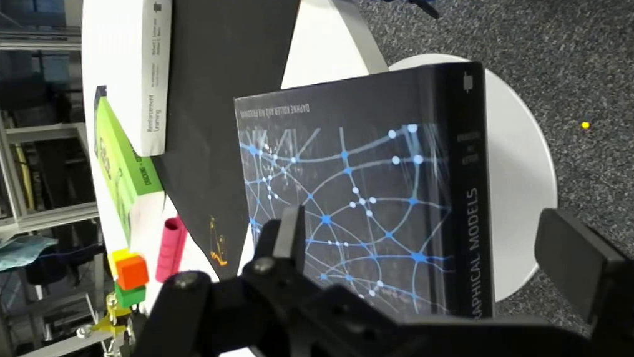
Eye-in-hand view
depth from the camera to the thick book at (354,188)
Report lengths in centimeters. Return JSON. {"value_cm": 25.9}
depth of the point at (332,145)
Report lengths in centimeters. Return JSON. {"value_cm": 26.9}
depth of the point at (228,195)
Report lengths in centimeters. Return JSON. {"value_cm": 51.5}
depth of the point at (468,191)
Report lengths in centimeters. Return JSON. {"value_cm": 21.8}
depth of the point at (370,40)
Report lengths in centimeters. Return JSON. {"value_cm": 31.4}
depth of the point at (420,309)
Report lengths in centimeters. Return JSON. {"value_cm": 23.4}
